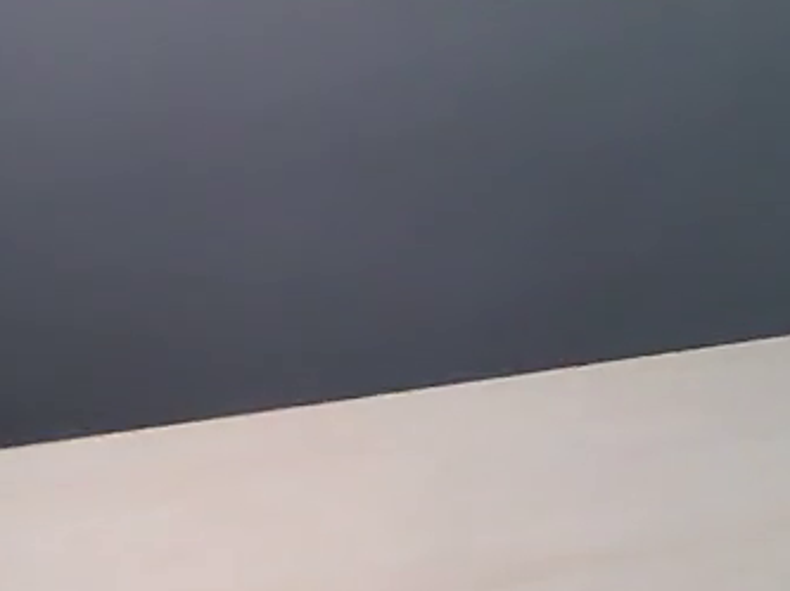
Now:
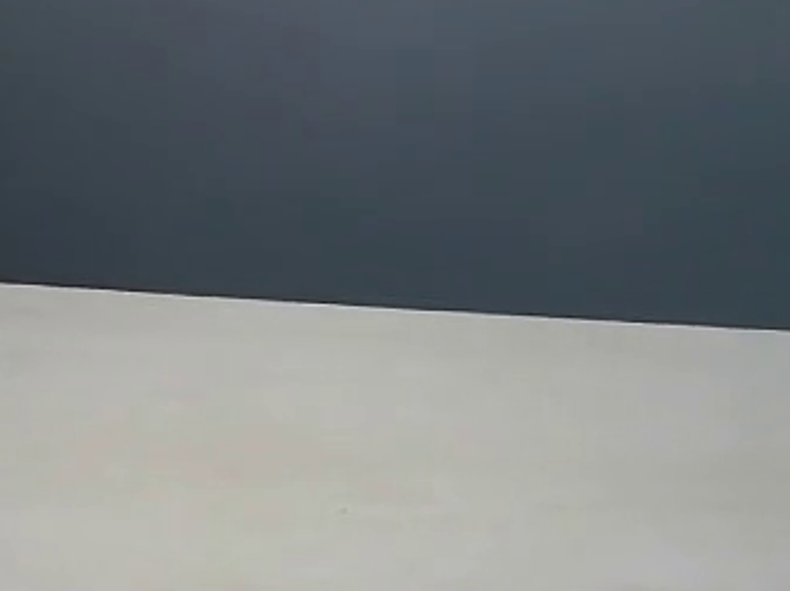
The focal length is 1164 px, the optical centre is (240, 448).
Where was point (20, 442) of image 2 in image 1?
out of view
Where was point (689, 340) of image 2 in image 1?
[384, 422]
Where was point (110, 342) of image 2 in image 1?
out of view
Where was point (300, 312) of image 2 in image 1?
[11, 465]
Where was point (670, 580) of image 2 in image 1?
out of view
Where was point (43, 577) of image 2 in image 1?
out of view
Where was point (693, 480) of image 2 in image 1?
out of view
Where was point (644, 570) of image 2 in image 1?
out of view
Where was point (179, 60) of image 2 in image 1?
out of view
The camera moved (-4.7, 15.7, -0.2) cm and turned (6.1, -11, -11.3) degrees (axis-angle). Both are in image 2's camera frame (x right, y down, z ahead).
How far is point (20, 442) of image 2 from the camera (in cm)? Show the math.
Same point in image 1: out of view, so can't triangulate
Depth ≈ 57.2 cm
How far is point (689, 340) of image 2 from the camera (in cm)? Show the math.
Same point in image 1: (384, 422)
Lens distortion: small
Without the rotation = (384, 422) rotated by (-6.1, 11, 11.3) degrees = (609, 600)
Parallax in y = 600 - 340 = 260 px
Pixels from centre = 600 - 448 = 152 px
Depth = (focal length * move down - pixels from centre * move ahead) / parallax = (1164 * 15.7 - 152 * (-0.2)) / 260 = (18274.8 - (-30.4)) / 260 = 18305.2 / 260 = 70.4 cm
